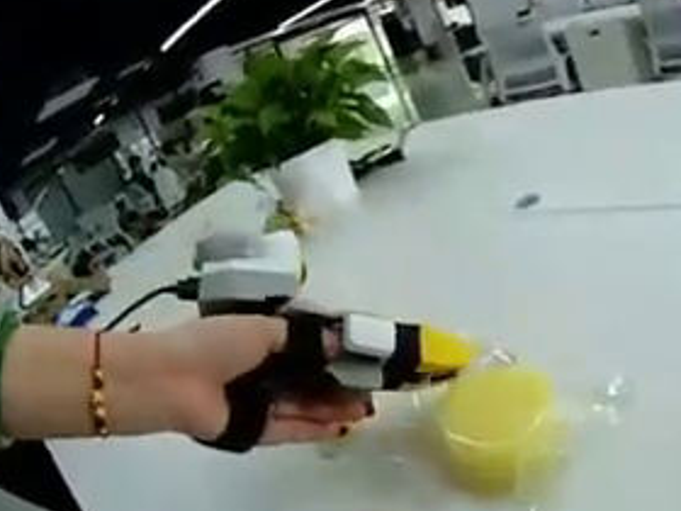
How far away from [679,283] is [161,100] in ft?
20.334

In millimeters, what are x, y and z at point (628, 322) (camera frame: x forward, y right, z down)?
(344, 218, 47)

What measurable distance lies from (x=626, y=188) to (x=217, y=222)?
1.155m

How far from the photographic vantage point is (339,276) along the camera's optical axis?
2.246ft

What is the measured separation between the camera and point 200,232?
1.476 m

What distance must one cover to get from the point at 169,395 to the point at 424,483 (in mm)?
171

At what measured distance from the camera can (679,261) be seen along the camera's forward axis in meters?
0.373

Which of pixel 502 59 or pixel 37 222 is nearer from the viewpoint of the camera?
pixel 502 59

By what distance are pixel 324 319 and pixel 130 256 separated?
5.607ft

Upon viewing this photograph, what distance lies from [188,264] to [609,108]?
0.974m

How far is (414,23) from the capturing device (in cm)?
538.9

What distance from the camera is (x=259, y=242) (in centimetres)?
33.3

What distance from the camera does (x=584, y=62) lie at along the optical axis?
2813mm

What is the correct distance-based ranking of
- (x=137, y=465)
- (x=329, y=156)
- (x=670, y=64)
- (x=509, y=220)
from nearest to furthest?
(x=137, y=465) < (x=509, y=220) < (x=329, y=156) < (x=670, y=64)

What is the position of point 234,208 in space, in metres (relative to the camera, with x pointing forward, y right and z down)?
(1.546, -0.325, -0.148)

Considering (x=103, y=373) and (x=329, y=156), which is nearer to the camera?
(x=103, y=373)

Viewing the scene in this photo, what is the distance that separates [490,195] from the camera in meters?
0.699

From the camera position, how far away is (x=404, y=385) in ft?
1.082

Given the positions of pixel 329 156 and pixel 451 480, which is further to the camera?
pixel 329 156

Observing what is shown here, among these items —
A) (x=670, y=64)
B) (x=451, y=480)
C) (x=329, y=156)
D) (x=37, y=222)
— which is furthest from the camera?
(x=37, y=222)

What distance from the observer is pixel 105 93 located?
5458 mm

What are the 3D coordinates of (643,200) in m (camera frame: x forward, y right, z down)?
(0.495, 0.330, -0.070)

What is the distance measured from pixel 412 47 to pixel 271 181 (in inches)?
202.67
